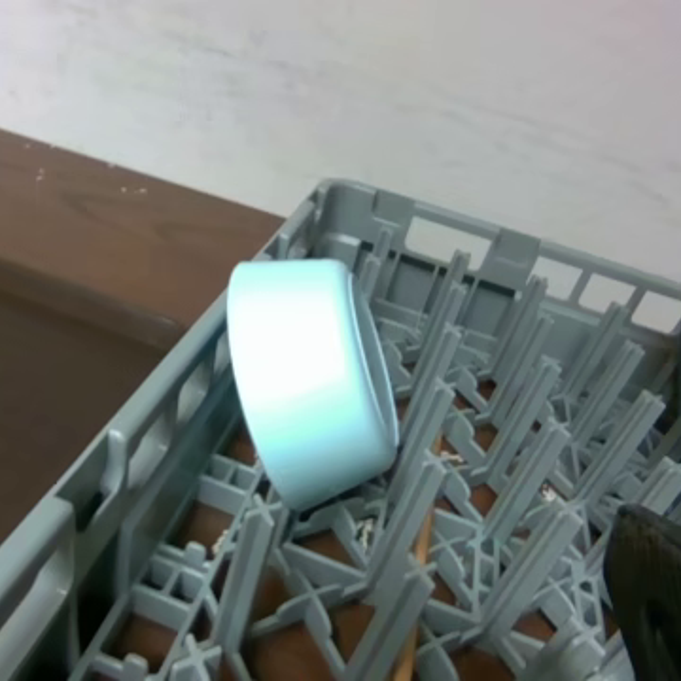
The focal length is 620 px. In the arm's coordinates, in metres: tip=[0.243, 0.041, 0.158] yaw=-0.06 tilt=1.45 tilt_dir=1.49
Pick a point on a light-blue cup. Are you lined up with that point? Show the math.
Light-blue cup: pixel (313, 384)
Where the gripper would land if lowered straight down: below the picture
Error right in the picture ≈ 0.018 m
Error up in the picture ≈ 0.128 m
Picture right, in the arm's axes = (cos(yaw), sin(yaw)) = (cos(-0.06), sin(-0.06)) = (0.998, -0.060)
Picture up, in the arm's axes = (-sin(yaw), cos(yaw)) = (0.060, 0.998)
Move = error right × picture right + error up × picture up = 0.018 × (0.998, -0.060) + 0.128 × (0.060, 0.998) = (0.026, 0.127) m
New position = tip + move = (0.243, 0.041) + (0.026, 0.127) = (0.269, 0.168) m
Distance to move = √(0.026² + 0.127²) = 0.130 m
Lined up (within 0.02 m)? 0.130 ≥ 0.02, so no
